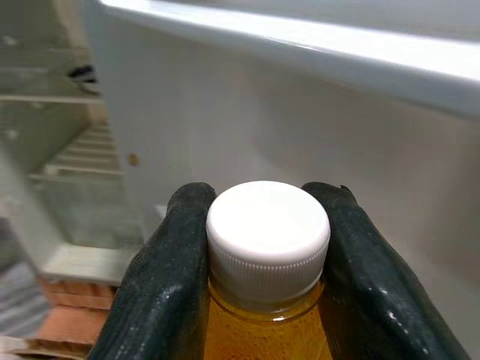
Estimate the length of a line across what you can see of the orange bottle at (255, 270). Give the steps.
Physical size ≈ 2.5 cm
Endpoints: (210, 270), (321, 270)
Size in pixels = 321 − 210 = 111 px
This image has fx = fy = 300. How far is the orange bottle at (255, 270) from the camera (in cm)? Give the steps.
Depth = focal length × physical size / size in pixels = 300 × 2.5 / 111 = 6.8 cm
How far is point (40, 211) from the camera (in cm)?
69.9
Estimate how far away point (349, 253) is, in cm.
6.2
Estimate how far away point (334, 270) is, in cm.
6.6
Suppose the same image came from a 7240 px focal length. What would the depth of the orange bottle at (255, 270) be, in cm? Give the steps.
Depth = focal length × physical size / size in pixels = 7240 × 2.5 / 111 = 163.1 cm
